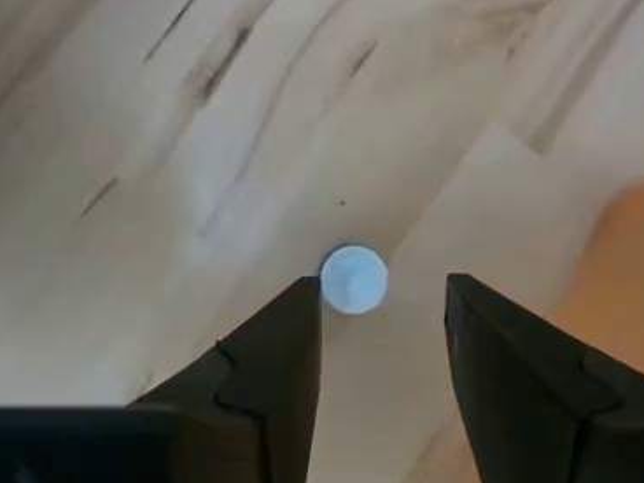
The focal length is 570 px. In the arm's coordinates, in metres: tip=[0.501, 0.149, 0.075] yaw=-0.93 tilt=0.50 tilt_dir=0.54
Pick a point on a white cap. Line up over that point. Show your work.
White cap: pixel (354, 268)
Where the gripper would land: (359, 299)
Offset right in the picture ≈ -0.002 m
Offset up in the picture ≈ 0.009 m
Picture right, in the arm's axes = (cos(yaw), sin(yaw)) = (cos(-0.93), sin(-0.93)) = (0.598, -0.802)
Picture up, in the arm's axes = (-sin(yaw), cos(yaw)) = (0.802, 0.598)
Move = offset right · picture right + offset up · picture up = -0.002 · (0.598, -0.802) + 0.009 · (0.802, 0.598) = (0.006, 0.007) m
Target = tip + move = (0.501, 0.149) + (0.006, 0.007) = (0.507, 0.156) m
Distance to move = √(0.006² + 0.007²) = 0.009 m
Lined up before the move (within 0.02 m)? 0.009 < 0.02, so yes
